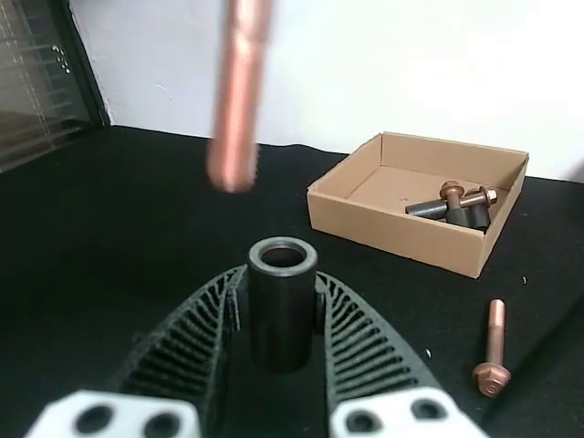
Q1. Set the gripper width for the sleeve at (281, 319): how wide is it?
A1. Just about 2.0 cm.

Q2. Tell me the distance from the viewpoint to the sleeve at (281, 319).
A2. The camera is 11.9 cm from the sleeve at (281, 319).

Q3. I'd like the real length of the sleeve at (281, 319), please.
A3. About 4.4 cm, I think.

